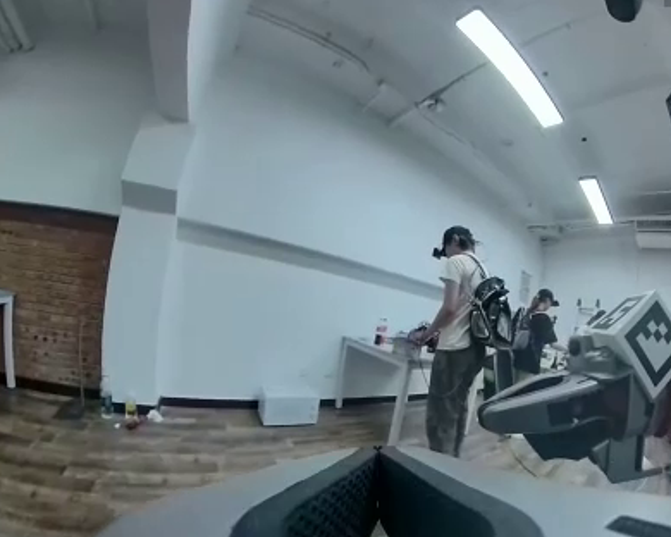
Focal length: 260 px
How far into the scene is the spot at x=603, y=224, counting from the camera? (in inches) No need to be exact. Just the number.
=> 119
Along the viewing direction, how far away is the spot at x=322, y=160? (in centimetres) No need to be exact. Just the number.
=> 237
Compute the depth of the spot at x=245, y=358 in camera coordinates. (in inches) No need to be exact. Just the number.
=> 83
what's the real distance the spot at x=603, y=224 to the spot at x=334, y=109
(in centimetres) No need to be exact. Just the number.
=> 441
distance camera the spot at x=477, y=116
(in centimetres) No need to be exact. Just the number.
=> 242
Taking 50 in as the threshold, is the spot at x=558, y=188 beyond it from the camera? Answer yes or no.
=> Yes.
